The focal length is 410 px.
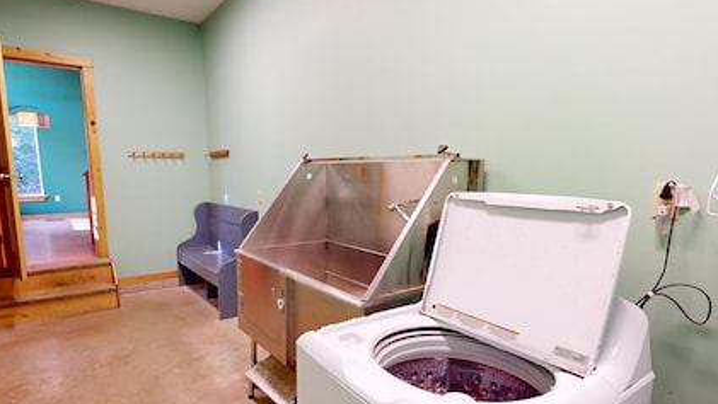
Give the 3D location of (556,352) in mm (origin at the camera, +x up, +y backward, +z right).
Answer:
(-392, -1066, 508)

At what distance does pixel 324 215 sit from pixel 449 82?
118 centimetres

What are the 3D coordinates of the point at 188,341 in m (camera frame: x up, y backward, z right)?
(-1.10, -3.09, -1.35)

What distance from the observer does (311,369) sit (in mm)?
1120

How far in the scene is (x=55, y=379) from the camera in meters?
2.49

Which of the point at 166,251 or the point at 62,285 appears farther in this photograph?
the point at 166,251

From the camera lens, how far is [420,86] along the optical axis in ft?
7.24

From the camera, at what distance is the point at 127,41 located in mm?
4258

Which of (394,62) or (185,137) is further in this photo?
(185,137)

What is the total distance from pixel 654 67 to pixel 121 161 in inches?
178

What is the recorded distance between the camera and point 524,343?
1.13 metres

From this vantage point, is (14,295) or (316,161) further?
(14,295)

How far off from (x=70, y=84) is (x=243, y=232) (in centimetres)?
626

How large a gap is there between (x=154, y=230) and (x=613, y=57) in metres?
4.46

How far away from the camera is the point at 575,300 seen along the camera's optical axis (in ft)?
3.56

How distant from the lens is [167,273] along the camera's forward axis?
461 cm

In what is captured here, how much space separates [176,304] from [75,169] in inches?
287

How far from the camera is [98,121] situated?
4134 mm

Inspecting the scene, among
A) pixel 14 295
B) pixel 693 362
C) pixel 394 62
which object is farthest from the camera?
pixel 14 295

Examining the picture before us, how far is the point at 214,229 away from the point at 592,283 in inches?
166

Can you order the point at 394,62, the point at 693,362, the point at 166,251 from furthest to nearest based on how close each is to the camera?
1. the point at 166,251
2. the point at 394,62
3. the point at 693,362

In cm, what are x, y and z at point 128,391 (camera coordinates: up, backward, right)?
(-117, -238, -142)

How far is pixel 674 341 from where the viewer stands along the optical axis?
1.40m
